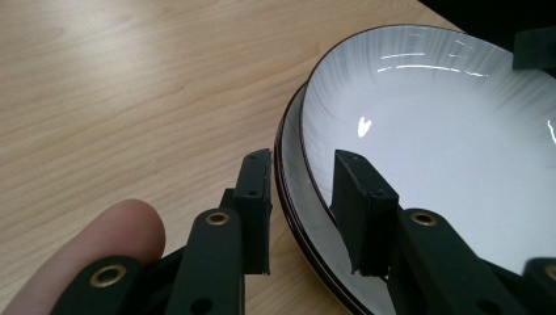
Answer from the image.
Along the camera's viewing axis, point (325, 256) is 0.095 m out.
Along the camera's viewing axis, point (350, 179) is 0.084 m out.
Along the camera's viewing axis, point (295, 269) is 0.148 m out.
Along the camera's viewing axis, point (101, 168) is 0.157 m out.
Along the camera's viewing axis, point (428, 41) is 0.198 m out.
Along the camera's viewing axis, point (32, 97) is 0.174 m out.
